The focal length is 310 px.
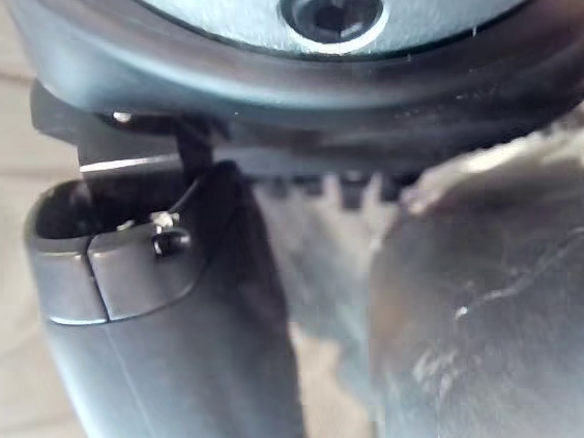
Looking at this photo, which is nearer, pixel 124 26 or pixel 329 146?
pixel 124 26

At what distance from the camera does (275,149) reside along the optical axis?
2.52 inches

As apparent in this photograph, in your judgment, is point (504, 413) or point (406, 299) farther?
point (406, 299)

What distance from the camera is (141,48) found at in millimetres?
42

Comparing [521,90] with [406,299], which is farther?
[406,299]

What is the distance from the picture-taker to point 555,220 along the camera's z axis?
6.3 centimetres

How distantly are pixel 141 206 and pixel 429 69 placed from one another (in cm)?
5.1

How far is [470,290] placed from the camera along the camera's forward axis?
6.4 centimetres

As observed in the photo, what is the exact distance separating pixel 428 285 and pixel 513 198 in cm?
3.1

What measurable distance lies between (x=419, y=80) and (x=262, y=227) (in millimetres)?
38

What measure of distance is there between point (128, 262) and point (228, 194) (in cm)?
1.9

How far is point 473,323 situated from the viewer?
0.193ft

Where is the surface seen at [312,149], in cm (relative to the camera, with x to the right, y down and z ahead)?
(0.4, -1.5, 6.8)

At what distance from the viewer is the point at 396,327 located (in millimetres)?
70

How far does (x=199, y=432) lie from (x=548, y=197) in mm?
88

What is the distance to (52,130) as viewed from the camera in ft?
0.256

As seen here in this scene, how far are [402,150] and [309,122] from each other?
21 millimetres

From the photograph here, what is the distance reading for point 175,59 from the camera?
4.2cm

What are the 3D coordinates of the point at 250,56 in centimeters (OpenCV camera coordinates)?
(-0.6, -2.2, 4.4)

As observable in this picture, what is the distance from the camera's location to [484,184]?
85mm

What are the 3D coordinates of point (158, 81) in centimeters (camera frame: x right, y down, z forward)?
(-1.8, -1.9, 4.5)
